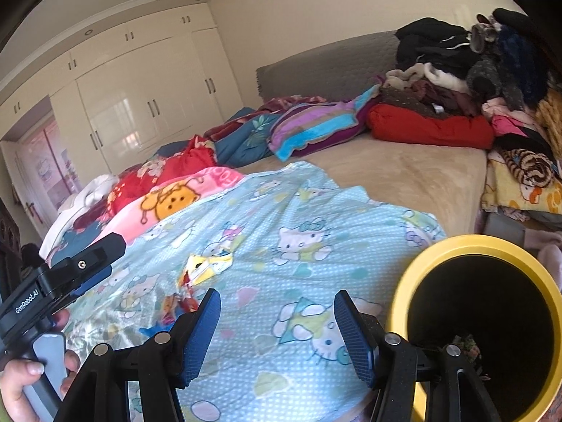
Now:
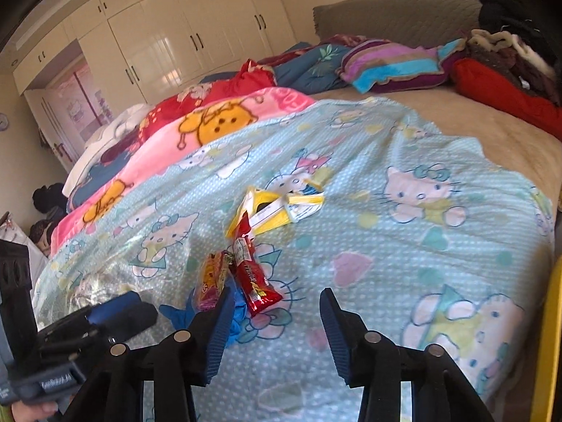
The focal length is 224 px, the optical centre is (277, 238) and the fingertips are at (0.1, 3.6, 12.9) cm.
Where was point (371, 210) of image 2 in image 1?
[262, 260]
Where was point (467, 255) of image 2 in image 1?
[325, 277]
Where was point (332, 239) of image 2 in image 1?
[237, 280]
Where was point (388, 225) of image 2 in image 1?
[271, 268]
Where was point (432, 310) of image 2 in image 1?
[291, 312]
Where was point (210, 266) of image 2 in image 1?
[167, 302]
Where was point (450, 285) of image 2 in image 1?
[306, 297]
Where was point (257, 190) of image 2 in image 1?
[194, 256]
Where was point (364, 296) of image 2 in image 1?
[252, 310]
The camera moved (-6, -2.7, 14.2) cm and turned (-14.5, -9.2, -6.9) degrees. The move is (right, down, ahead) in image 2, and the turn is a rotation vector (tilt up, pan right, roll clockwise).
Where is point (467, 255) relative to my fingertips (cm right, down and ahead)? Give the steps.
In image 1: (325, 277)
Lens distortion: too large to triangulate
Depth ≈ 14.5 cm
Right of the camera ≈ 17.0 cm
Down from the camera ≈ 1.5 cm
From the fingertips = (right, down, depth) - fingertips = (17.0, 1.5, 14.5) - (0.1, 3.6, 12.9) = (16.9, -2.1, 1.6) cm
Is that point where the fingertips would close? no
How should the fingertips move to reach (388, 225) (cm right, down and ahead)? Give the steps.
In image 1: (271, 268)
Lens distortion: too large to triangulate
Depth ≈ 19.4 cm
Right of the camera ≈ 10.6 cm
Down from the camera ≈ -1.3 cm
From the fingertips = (right, down, depth) - fingertips = (10.6, -1.3, 19.4) - (0.1, 3.6, 12.9) = (10.5, -4.9, 6.5) cm
Is that point where the fingertips would close? no
